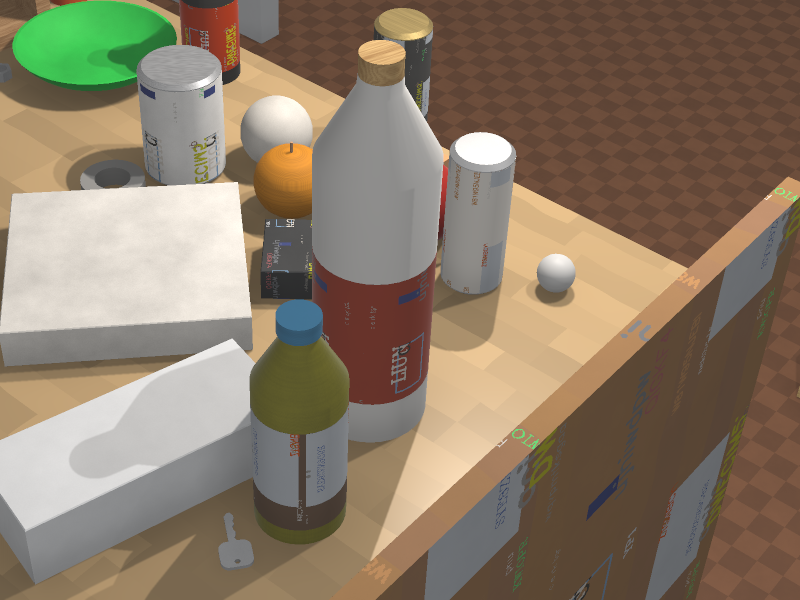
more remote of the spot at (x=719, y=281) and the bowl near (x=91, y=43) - The bowl near (x=91, y=43)
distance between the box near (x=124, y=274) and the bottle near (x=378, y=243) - 29 cm
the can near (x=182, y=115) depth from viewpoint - 127 cm
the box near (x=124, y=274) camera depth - 117 cm
